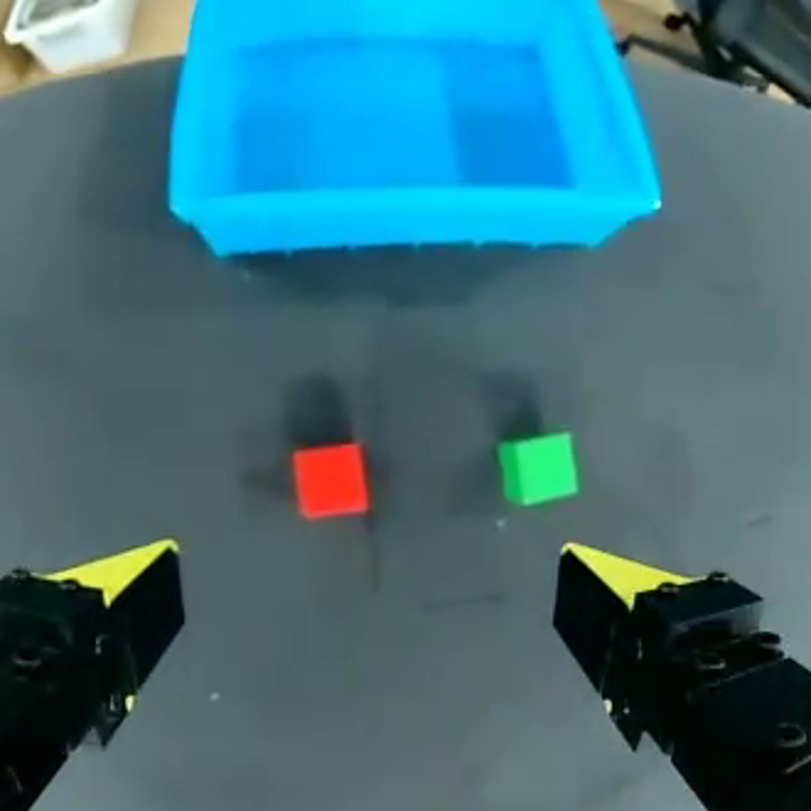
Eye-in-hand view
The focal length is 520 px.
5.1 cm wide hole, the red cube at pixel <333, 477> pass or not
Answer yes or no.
yes

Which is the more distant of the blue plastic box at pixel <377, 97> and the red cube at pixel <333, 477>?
blue plastic box

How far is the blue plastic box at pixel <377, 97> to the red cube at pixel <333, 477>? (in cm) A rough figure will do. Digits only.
22

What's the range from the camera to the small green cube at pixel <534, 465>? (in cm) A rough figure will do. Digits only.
24

